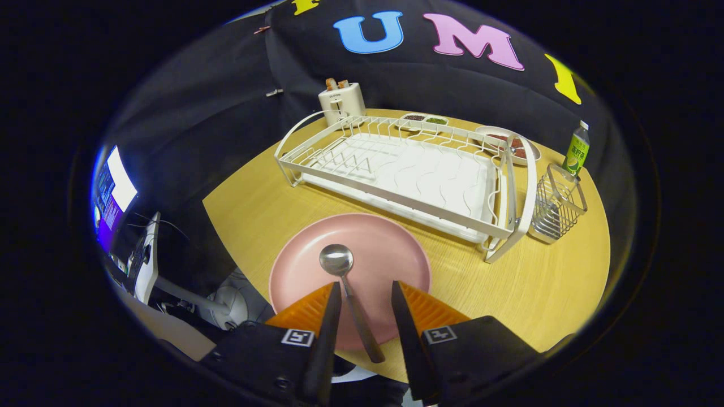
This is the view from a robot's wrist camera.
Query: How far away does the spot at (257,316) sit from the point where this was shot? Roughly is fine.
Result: It's about 0.73 metres away.
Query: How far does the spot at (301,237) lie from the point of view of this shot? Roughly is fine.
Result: I'd say 0.24 metres.
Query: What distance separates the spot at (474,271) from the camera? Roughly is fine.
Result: About 0.19 metres.
